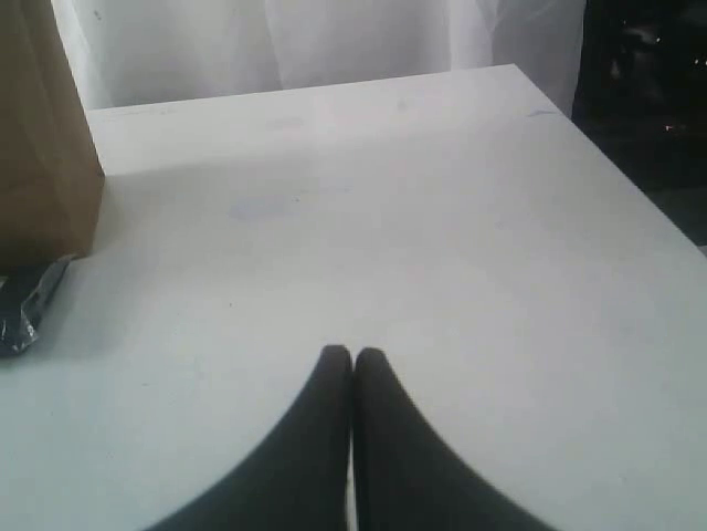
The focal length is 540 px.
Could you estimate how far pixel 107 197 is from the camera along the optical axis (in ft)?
1.646

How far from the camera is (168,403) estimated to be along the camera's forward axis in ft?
1.027

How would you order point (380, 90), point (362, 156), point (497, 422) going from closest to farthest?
point (497, 422), point (362, 156), point (380, 90)

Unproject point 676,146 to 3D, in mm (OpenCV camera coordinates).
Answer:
(958, -319, 1699)

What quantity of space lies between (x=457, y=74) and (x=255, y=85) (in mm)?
275

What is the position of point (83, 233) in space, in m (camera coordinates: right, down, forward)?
(-0.215, -0.013, 0.428)

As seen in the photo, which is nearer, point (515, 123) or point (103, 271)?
point (103, 271)

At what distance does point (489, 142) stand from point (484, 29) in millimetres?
277

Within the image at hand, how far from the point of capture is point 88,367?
338mm

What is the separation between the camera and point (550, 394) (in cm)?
29.8

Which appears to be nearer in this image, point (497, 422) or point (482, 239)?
point (497, 422)

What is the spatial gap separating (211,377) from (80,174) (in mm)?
233

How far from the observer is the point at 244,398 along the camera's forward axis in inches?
12.25

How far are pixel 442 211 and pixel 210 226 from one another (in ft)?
0.625

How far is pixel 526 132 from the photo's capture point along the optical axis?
1.782ft

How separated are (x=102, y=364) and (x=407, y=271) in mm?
205

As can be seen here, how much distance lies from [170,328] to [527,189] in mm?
299

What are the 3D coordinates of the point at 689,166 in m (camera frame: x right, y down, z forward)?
(0.947, -0.245, 1.614)

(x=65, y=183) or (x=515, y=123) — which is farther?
(x=515, y=123)

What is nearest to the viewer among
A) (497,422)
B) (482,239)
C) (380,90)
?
(497,422)

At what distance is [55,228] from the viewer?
0.406 m

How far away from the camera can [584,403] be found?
0.293 m

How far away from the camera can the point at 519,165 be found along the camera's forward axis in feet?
1.619
